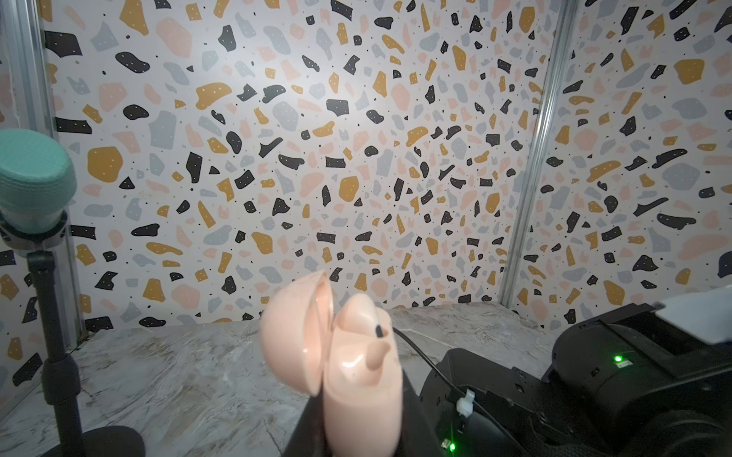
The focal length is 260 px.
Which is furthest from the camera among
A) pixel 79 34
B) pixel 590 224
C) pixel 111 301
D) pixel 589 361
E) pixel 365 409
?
pixel 590 224

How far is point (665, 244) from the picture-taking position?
0.60 m

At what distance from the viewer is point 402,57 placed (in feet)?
2.11

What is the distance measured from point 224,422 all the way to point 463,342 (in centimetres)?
53.7

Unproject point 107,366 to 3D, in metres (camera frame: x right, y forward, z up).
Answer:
(-0.453, 0.457, -0.208)

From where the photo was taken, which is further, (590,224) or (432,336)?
(590,224)

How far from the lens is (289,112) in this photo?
58.4cm

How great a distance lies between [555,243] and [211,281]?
1.00 m

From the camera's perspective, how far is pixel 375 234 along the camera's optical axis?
74.2 cm

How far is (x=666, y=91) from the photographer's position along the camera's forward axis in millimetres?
595

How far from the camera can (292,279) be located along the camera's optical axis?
2.254 feet

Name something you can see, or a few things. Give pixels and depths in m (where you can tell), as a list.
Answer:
- pink earbud [358, 316]
- lid [292, 340]: 0.065 m
- pink charging case [357, 395]: 0.061 m

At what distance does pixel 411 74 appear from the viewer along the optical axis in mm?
661

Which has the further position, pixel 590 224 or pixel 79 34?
pixel 590 224

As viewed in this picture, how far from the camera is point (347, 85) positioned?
0.61 m

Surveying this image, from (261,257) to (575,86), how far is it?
1.00 meters

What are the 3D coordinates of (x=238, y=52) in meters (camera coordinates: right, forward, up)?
(-0.250, 0.523, 0.360)

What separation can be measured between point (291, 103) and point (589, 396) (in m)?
0.64
